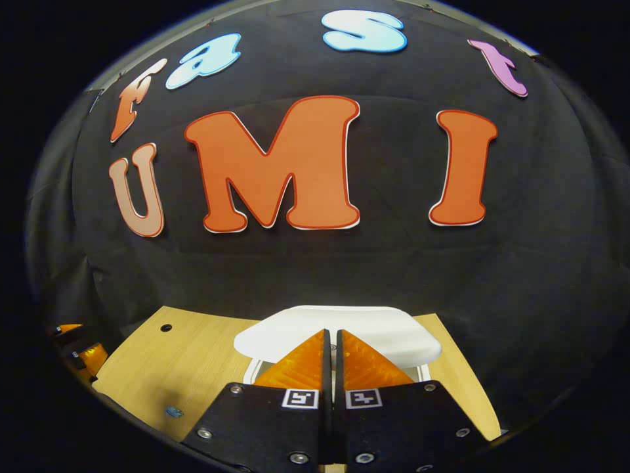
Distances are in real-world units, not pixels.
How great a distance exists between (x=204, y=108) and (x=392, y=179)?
0.408m

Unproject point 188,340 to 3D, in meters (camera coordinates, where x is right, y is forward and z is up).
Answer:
(-0.418, 0.510, -0.369)

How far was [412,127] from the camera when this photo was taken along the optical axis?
0.983ft

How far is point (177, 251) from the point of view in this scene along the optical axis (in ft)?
1.641

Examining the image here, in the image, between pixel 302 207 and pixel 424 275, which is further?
pixel 424 275

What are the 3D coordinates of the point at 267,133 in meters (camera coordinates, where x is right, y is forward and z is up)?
(-0.088, 0.330, 0.207)

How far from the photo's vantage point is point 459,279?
461 mm

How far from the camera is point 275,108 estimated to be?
305mm

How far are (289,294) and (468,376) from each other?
529 millimetres

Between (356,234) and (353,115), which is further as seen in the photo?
(356,234)

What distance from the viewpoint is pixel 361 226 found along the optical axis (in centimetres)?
41.2

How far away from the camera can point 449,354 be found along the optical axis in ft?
1.235

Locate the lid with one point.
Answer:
(369,331)

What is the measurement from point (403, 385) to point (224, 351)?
1.951ft

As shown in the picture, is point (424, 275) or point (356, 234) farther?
point (424, 275)

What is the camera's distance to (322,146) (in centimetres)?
33.5

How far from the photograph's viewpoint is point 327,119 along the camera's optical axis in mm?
310

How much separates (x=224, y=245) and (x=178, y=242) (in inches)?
6.15
